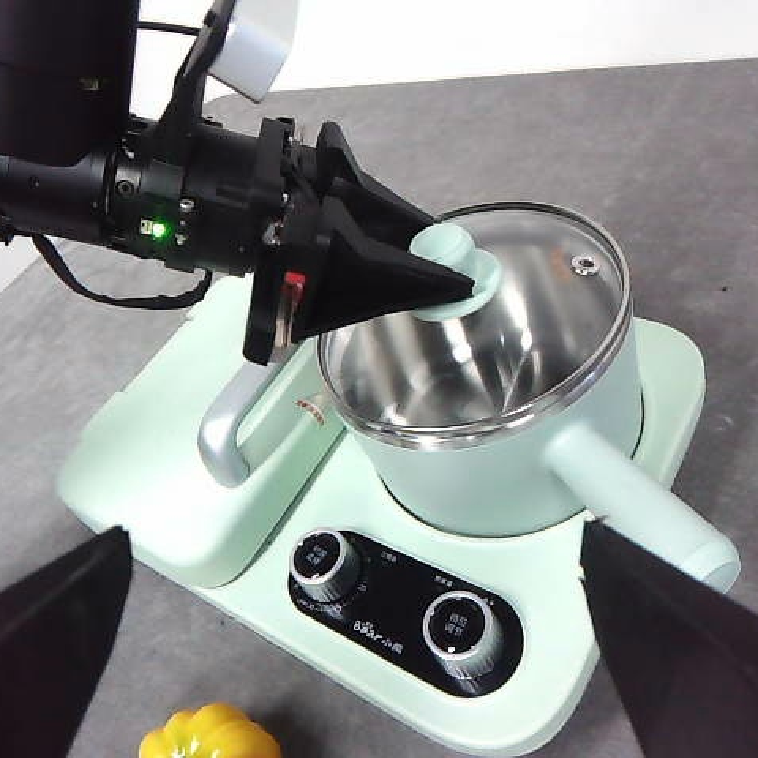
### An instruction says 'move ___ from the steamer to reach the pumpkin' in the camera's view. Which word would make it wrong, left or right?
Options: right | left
right

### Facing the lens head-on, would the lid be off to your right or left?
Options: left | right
left

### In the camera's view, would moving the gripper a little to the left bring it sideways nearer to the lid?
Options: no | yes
no

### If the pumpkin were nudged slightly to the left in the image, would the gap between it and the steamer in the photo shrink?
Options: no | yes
no

